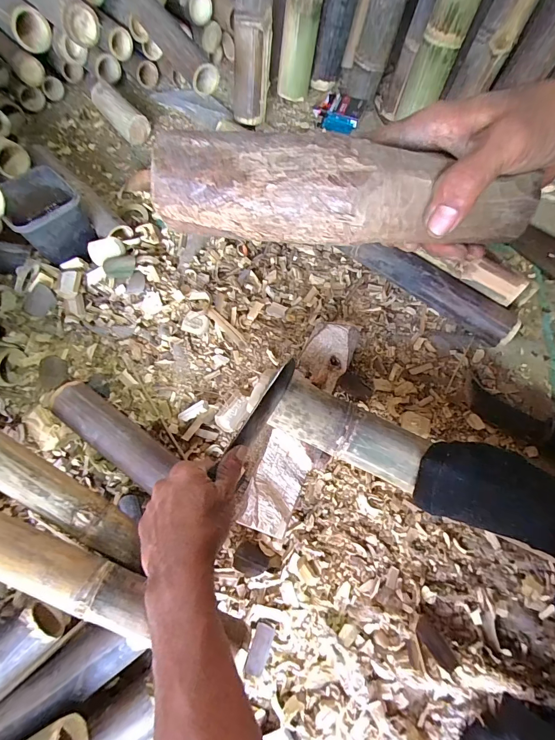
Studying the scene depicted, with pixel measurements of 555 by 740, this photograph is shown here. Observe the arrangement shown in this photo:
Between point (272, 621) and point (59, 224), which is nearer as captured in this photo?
point (272, 621)

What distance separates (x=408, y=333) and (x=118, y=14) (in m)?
0.839

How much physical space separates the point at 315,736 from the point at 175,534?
1.110ft

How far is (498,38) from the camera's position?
565mm

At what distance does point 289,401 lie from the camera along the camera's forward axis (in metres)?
0.455

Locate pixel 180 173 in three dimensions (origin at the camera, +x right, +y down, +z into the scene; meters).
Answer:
(-0.060, -0.121, 0.218)

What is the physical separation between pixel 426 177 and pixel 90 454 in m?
0.541

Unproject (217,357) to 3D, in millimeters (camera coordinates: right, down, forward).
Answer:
(-99, -20, 588)

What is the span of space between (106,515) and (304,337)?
0.387 meters

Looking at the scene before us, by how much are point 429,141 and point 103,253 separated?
572 millimetres

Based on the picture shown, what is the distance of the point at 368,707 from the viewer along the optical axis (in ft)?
1.377

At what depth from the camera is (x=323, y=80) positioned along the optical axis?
0.778 m

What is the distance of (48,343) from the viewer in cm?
59.5

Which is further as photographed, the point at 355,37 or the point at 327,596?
the point at 355,37

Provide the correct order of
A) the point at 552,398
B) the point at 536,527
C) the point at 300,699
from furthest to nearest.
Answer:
1. the point at 552,398
2. the point at 300,699
3. the point at 536,527

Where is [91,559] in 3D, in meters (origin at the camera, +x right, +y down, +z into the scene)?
(-0.212, 0.216, 0.403)

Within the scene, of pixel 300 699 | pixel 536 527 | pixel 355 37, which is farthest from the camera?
pixel 355 37

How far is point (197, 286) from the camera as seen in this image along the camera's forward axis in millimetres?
634

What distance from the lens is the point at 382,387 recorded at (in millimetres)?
575

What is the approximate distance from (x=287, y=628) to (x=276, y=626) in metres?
0.014

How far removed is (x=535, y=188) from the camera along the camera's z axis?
0.230 metres

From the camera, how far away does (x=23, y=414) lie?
55.4 cm

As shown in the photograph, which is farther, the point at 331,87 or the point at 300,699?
the point at 331,87
